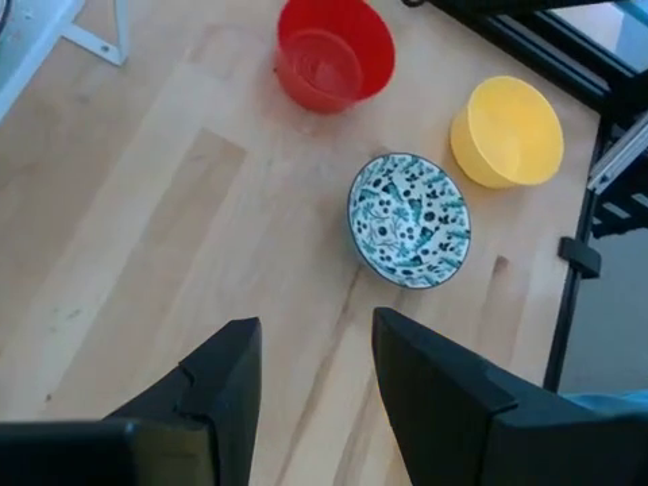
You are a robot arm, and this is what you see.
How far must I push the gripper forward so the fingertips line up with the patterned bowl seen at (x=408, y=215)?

0.310m

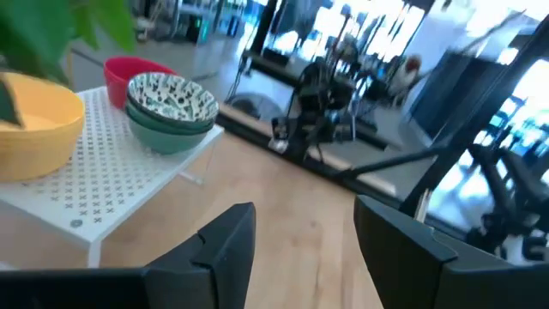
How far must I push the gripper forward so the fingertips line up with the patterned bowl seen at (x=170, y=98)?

0.317m

